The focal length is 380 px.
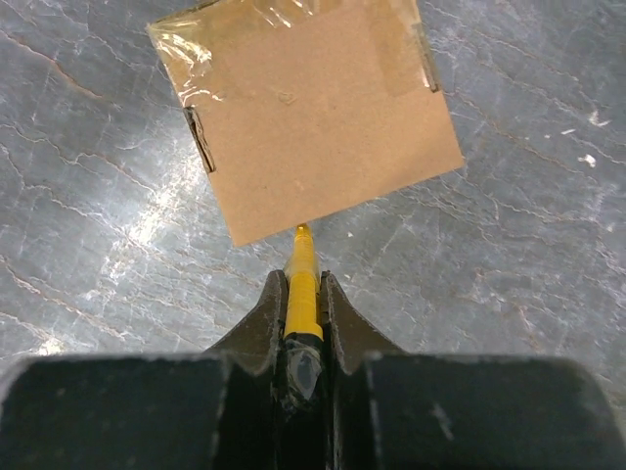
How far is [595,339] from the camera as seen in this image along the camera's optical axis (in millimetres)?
251

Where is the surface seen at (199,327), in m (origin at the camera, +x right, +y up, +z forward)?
(-0.071, -0.058, 0.242)

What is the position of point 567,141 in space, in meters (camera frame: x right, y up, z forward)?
(0.158, 0.058, 0.233)

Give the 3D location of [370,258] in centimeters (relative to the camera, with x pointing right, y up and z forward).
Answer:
(3.7, -1.4, 23.9)

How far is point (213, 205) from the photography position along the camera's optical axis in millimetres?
231

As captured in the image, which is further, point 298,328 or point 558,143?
point 558,143

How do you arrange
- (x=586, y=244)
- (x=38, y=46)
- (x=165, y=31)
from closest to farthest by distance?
(x=165, y=31) → (x=38, y=46) → (x=586, y=244)

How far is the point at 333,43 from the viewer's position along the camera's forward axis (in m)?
0.163

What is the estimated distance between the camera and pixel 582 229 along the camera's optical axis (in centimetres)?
24.1

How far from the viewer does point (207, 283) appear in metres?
0.238

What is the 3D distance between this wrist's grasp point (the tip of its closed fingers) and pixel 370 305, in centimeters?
10.5

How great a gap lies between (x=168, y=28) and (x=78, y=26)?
95 mm

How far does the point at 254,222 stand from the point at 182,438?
14.4cm

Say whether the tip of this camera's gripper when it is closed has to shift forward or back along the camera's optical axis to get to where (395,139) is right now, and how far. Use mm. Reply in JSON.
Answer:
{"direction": "forward", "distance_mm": 20}

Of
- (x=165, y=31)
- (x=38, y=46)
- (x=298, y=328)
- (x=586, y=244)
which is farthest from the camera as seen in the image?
(x=586, y=244)

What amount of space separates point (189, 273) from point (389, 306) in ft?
0.419

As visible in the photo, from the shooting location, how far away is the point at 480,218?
23.8 cm

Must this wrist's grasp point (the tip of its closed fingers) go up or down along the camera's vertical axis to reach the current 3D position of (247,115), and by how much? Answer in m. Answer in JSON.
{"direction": "up", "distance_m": 0.071}

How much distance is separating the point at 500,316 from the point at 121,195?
0.820ft

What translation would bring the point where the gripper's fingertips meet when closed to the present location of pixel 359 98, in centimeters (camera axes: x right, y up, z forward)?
(2.3, 7.8, 1.7)

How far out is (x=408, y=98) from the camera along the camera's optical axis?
0.167 metres

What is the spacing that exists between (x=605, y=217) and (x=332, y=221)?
17.4 cm

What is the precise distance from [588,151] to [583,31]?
0.070 m

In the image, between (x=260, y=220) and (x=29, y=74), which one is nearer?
(x=260, y=220)

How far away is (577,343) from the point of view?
251 mm

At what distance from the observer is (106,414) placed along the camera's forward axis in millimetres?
31
